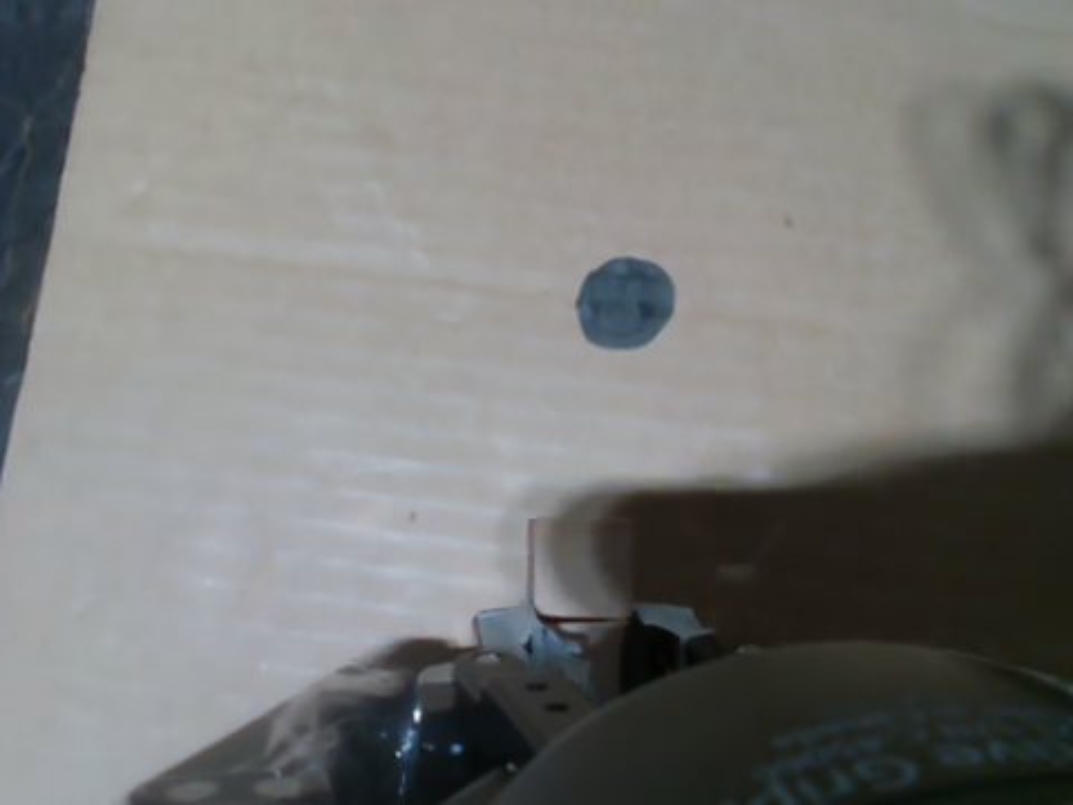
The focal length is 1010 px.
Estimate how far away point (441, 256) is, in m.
0.235
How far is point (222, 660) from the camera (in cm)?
22.1
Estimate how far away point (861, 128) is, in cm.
23.7
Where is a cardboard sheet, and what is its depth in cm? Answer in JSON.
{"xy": [320, 394], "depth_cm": 23.0}
